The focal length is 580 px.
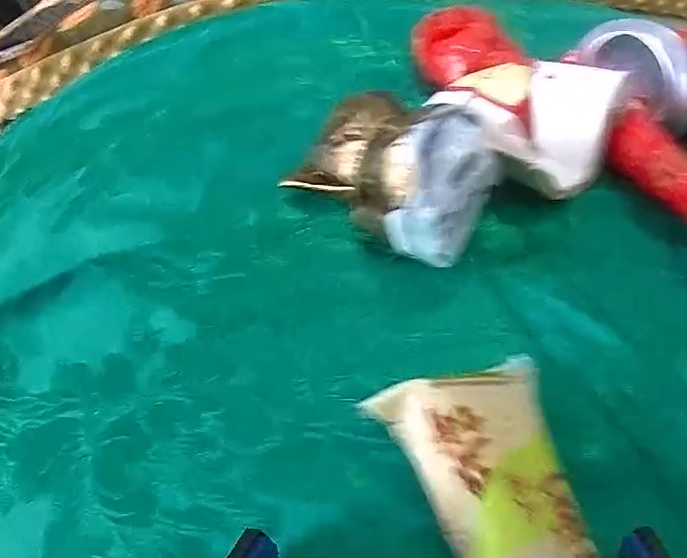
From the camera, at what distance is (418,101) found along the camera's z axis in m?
0.27

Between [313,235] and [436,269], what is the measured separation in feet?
0.15

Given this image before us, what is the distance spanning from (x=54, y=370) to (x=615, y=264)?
184 mm

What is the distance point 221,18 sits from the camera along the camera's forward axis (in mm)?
405

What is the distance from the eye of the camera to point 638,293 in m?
0.16

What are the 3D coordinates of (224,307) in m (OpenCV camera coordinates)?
(-0.037, 0.008, 0.174)

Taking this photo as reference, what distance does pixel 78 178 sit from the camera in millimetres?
255

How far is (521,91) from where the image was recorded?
217mm

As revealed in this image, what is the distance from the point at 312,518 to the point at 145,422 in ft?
0.18

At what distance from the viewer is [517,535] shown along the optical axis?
0.285 ft

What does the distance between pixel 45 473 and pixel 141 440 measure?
32 mm

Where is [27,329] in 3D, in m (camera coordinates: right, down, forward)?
(-0.112, 0.012, 0.180)

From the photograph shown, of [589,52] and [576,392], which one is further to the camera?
[589,52]

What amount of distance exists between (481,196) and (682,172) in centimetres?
7.6

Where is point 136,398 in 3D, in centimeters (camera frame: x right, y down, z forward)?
(-5.9, 3.1, 15.2)

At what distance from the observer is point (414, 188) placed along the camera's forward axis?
15.4 centimetres

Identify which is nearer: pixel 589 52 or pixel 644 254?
pixel 644 254

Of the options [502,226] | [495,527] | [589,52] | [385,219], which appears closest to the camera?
[495,527]

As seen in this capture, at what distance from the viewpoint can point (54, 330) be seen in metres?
0.18

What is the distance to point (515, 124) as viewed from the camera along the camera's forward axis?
0.22 m

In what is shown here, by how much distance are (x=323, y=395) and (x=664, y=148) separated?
0.15 m

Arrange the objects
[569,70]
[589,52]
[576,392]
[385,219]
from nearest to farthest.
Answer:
[576,392] < [385,219] < [569,70] < [589,52]

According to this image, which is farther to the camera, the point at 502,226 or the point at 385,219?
the point at 502,226
